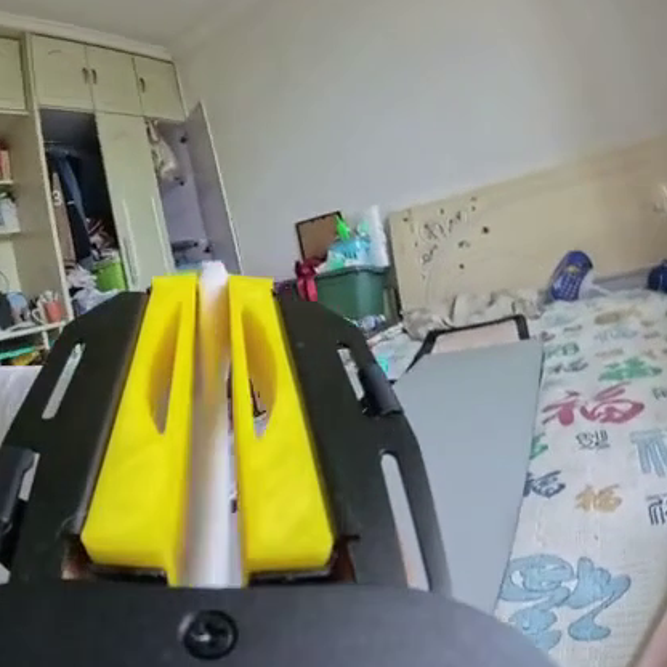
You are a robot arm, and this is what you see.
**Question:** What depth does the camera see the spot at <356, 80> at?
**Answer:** 3.16 meters

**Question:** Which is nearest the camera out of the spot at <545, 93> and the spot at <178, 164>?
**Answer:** The spot at <545, 93>

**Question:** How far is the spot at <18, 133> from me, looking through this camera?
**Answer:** 2.76 meters

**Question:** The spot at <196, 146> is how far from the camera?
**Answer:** 3.97 meters

